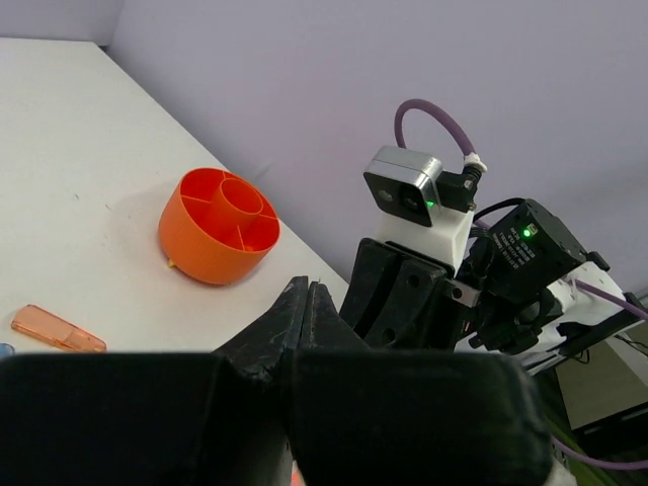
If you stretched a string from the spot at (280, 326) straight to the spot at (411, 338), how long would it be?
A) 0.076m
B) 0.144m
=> B) 0.144m
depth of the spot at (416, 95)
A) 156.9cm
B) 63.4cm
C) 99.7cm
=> B) 63.4cm
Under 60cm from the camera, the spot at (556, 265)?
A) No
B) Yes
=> B) Yes
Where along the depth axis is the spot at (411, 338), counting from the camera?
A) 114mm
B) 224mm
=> B) 224mm
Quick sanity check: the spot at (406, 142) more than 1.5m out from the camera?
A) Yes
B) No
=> B) No
